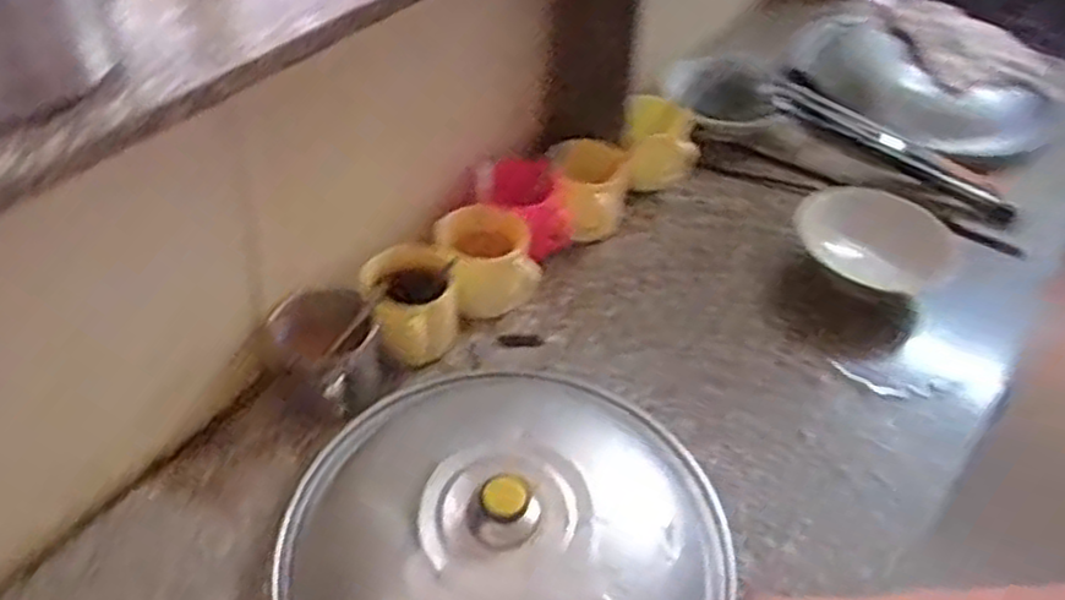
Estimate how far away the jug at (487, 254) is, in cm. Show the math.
Edge pixels: (466, 205), (507, 313)
Physical size ≈ 13.7 cm
Size in the image = √((507 − 466)² + (313 − 205)²) = 116 px
Focal length ≈ 860 px
Depth = focal length × physical size ÷ size in the image = 860 × 13.7 ÷ 116 = 101.6 cm
